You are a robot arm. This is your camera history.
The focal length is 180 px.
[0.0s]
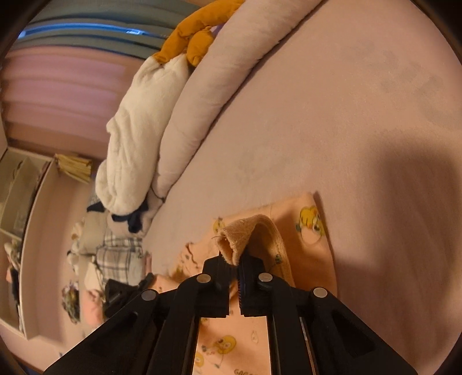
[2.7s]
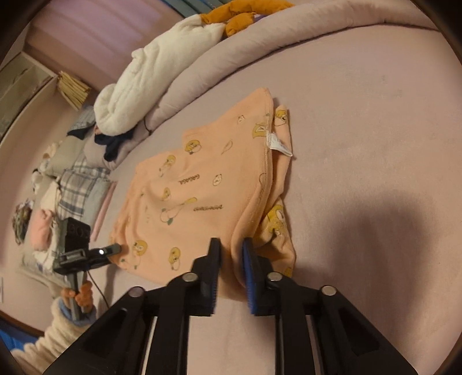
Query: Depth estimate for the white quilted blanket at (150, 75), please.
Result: 33.2 centimeters
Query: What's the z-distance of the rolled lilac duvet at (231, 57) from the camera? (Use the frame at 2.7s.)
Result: 26.6 centimeters
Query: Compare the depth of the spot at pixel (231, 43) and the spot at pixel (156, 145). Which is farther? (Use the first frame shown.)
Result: The spot at pixel (156, 145)
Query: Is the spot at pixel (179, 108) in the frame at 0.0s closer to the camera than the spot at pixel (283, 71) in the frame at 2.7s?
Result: No
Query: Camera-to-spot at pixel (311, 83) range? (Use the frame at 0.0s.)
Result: 11.0 centimeters
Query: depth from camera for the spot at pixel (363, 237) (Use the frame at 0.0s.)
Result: 6.3 centimeters
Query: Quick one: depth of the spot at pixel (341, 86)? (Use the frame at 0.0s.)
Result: 8.5 centimeters
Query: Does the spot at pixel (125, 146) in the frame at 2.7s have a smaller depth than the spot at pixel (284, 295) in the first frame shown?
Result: No
